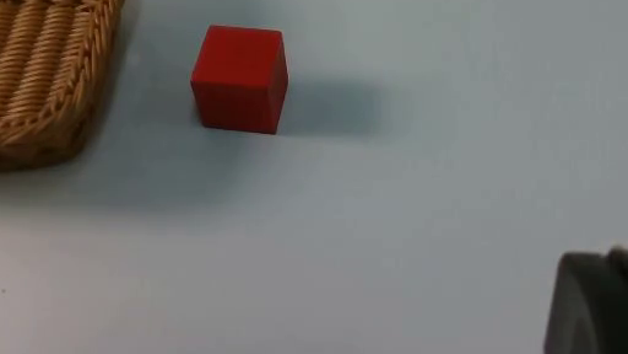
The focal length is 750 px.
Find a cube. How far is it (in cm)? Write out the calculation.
Position in the image: (239, 80)
Endpoints: (234, 129), (245, 28)
Size in the image = sqrt((245 - 234)**2 + (129 - 28)**2) = 102 px
Physical size ~ 6.5 cm
Depth = focal length * physical size / size in the image = 750 * 6.5 / 102 = 47.8 cm
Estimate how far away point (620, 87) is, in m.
0.492
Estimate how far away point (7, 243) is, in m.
0.442
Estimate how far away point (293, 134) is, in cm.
48.2
